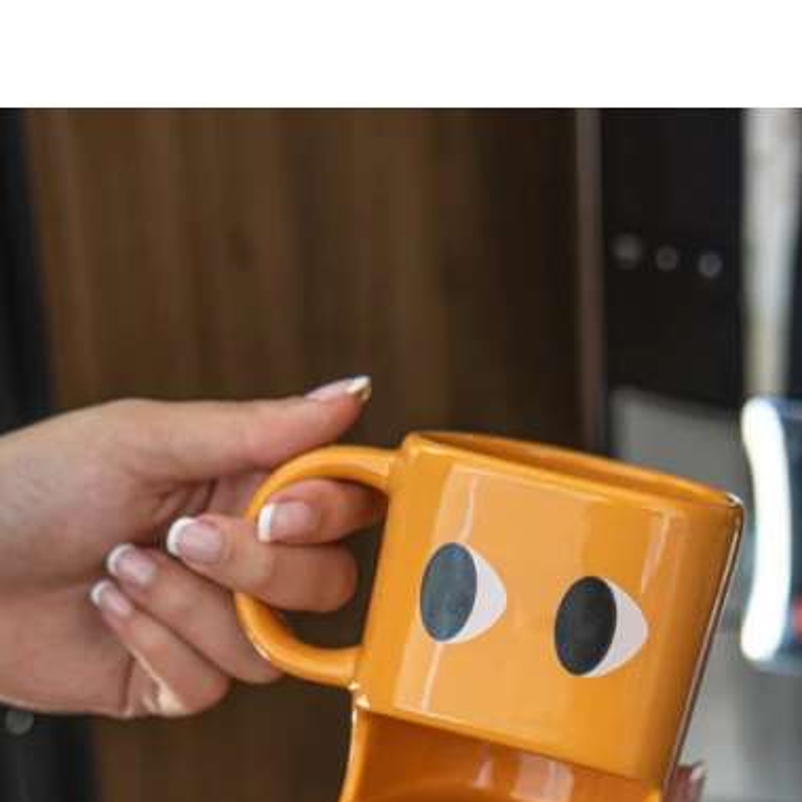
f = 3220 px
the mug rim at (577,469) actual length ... 87 mm
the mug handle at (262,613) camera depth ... 859 mm
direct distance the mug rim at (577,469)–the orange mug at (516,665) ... 61 mm
